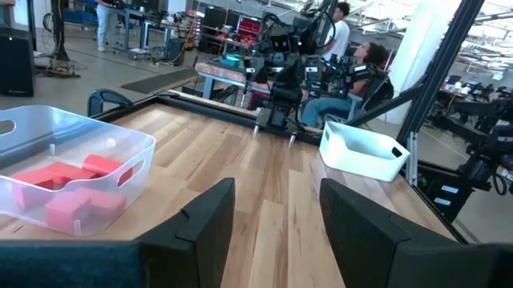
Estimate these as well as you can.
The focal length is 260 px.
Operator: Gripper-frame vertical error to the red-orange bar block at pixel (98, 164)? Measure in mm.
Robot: 96 mm down
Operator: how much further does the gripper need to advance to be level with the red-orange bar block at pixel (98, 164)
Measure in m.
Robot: approx. 0.244 m
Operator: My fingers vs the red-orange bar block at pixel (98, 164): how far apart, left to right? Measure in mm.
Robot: 241 mm to the left
